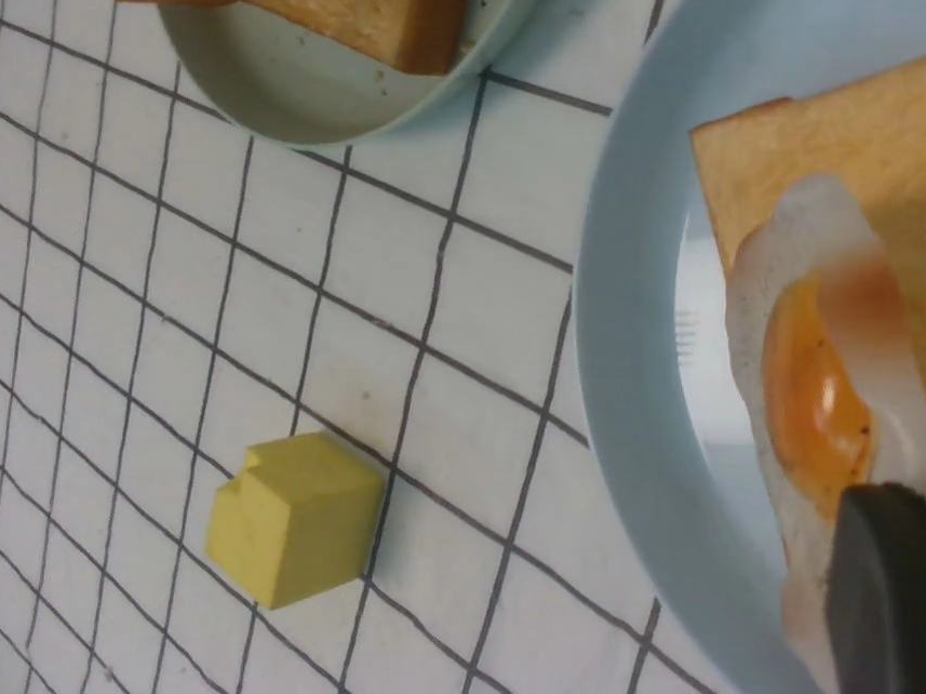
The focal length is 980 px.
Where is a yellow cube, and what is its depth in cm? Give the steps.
Pixel: (292, 519)
Endpoints: (247, 590), (347, 451)
Span in pixels = √((347 - 247)² + (590 - 451)²) = 171 px
Real span ≈ 5.1 cm
Distance = focal length × real span / span in pixels = 980 × 5.1 / 171 = 29.2 cm
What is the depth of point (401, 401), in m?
0.303
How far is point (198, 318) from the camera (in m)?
0.372
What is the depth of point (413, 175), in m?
0.291
